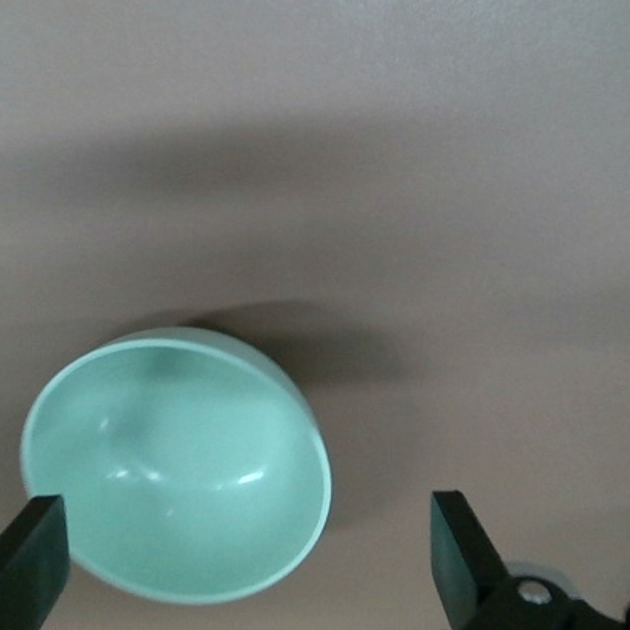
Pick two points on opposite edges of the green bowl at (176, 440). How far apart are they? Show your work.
Actual span ≈ 13.2 cm
Opposite edges: (101, 349), (262, 587)
Span in pixels = √((262 − 101)² + (587 − 349)²) = 287 px
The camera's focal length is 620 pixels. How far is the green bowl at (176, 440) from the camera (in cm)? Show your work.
Distance = focal length × actual span / span in pixels = 620 × 13.2 / 287 = 28.5 cm
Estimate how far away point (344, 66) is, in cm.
25.5
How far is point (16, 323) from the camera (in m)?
0.307
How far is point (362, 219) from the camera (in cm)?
27.5
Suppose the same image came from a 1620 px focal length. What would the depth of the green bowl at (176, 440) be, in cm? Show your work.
Distance = focal length × actual span / span in pixels = 1620 × 13.2 / 287 = 74.5 cm
